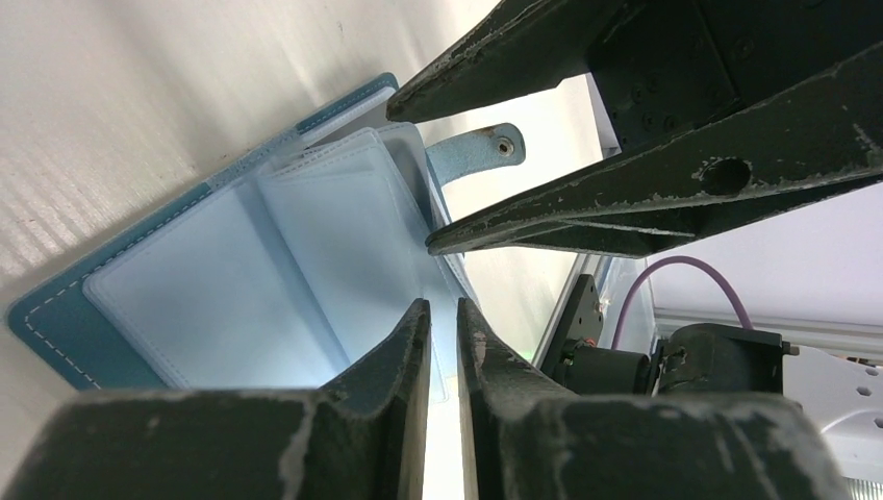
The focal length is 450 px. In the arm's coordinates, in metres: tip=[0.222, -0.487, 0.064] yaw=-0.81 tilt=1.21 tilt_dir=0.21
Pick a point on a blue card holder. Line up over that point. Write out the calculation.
Blue card holder: pixel (207, 303)
Going straight down, the gripper lands at: (345, 302)
Offset right in the image ≈ -0.053 m
Offset up in the image ≈ 0.002 m
Image right, in the arm's axes = (cos(yaw), sin(yaw)) = (cos(-0.81), sin(-0.81)) = (0.689, -0.724)
Image up, in the arm's axes = (-sin(yaw), cos(yaw)) = (0.724, 0.689)
Move = offset right * image right + offset up * image up = -0.053 * (0.689, -0.724) + 0.002 * (0.724, 0.689) = (-0.035, 0.040) m
Target = tip + move = (0.222, -0.487) + (-0.035, 0.040) = (0.187, -0.447) m
Distance to move = sqrt((-0.035)^2 + 0.040^2) = 0.053 m
Lined up before moving (within 0.02 m)? 0.053 >= 0.02, so no
